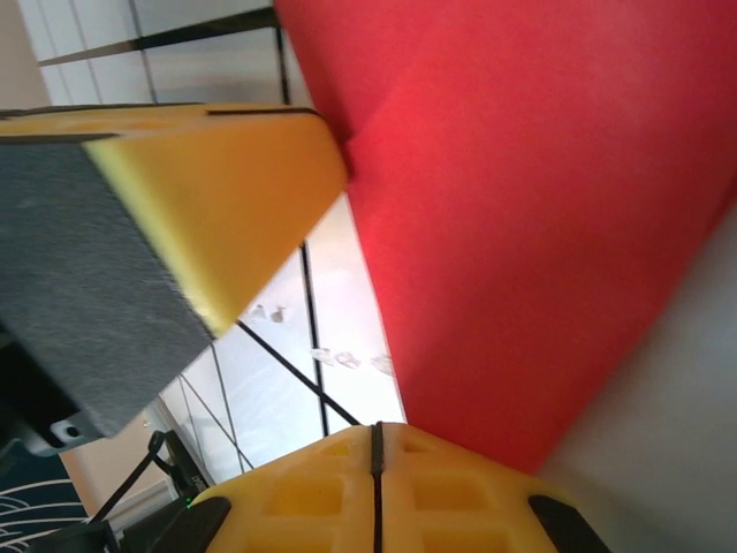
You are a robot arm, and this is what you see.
Between the spot at pixel [544, 271] and the spot at pixel [235, 389], the one that comes first in depth is the spot at pixel [544, 271].
In terms of distance to the camera, between the spot at pixel [168, 492] and the spot at pixel [241, 207] the larger belongs to the spot at pixel [168, 492].
The direct distance between the spot at pixel [168, 492] and the spot at pixel [241, 207] works out to 0.426 m.
The actual distance between the spot at pixel [283, 439] and the spot at pixel [544, 271] is close to 0.148 m.
